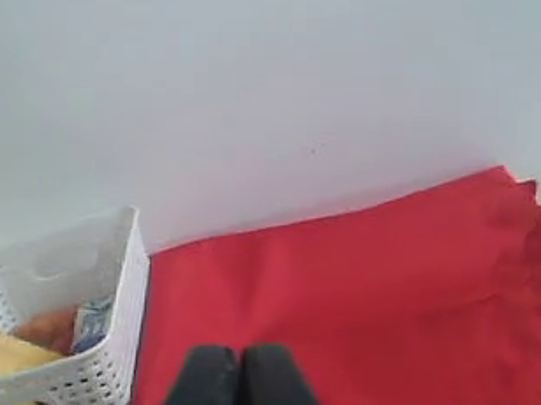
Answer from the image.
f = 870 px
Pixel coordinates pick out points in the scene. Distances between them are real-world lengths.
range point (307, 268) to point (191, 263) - 4 inches
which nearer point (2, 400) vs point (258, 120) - point (2, 400)
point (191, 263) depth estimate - 26 inches
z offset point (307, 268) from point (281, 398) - 21 inches
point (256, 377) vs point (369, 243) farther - point (369, 243)
